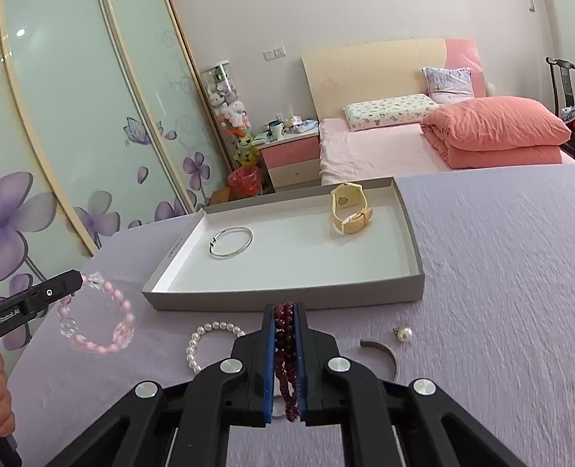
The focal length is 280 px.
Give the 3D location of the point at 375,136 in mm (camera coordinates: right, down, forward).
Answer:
(516, -575, 1502)

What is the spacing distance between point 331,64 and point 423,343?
213.7 centimetres

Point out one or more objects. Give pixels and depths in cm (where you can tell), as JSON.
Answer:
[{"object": "cream watch", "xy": [350, 214]}, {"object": "grey bangle", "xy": [384, 352]}, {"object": "pearl bracelet", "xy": [207, 341]}, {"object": "tray", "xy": [285, 295], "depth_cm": 25.5}, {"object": "silver bangle", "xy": [232, 243]}, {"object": "dark red bead bracelet", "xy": [285, 355]}]

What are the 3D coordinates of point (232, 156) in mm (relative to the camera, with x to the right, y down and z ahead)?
(-454, -645, 2218)

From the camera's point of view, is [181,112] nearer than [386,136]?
No

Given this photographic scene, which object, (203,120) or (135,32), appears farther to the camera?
(203,120)

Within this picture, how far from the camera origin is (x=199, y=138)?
1990mm

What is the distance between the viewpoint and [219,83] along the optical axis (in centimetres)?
187.7

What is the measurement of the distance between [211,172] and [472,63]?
93.07 inches

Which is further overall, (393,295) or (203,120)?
(203,120)

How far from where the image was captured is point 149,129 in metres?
1.44

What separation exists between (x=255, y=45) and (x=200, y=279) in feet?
7.09

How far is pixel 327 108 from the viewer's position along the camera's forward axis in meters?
2.00

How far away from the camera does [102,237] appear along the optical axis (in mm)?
1056

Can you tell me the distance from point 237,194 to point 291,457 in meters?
2.02

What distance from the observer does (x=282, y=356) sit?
0.10m

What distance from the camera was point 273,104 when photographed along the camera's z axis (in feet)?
6.90

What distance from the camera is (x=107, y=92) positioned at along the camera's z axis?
1.10 m
